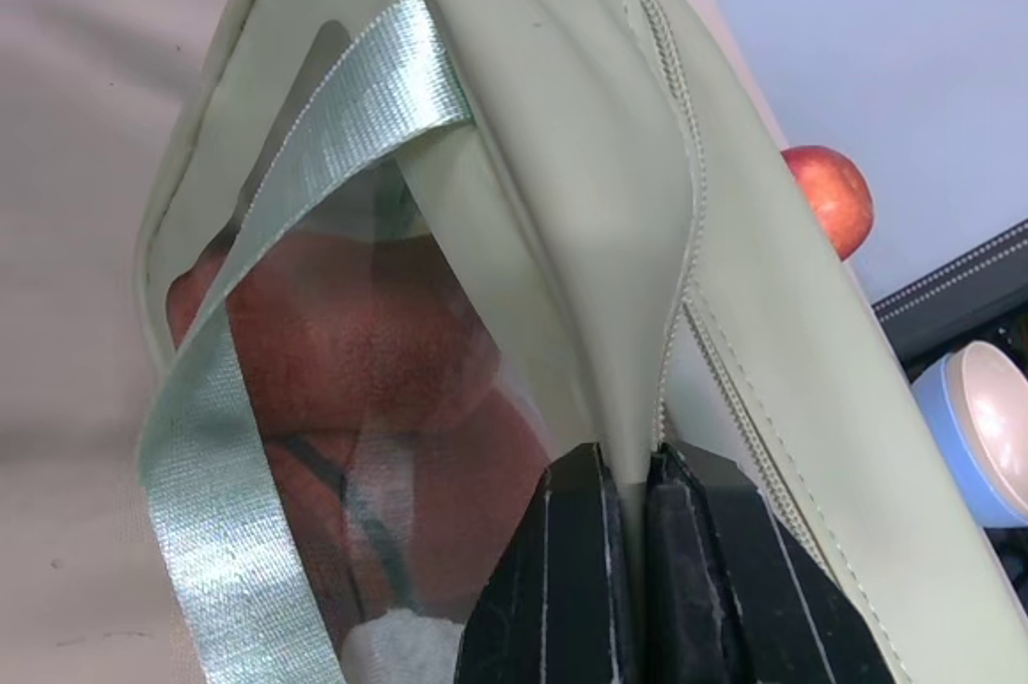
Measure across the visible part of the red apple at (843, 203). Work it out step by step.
Physical size ≈ 7.2 cm
Endpoints: (811, 145), (864, 240)
Size in the image = sqrt((864 - 811)^2 + (240 - 145)^2) = 109 px
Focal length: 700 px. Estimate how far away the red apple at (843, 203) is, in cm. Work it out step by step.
Depth = focal length * physical size / size in the image = 700 * 7.2 / 109 = 46.2 cm
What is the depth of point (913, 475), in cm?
11.8
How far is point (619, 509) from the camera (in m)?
0.08
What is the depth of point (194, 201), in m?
0.16
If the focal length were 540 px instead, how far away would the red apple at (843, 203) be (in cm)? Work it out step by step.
Depth = focal length * physical size / size in the image = 540 * 7.2 / 109 = 35.7 cm
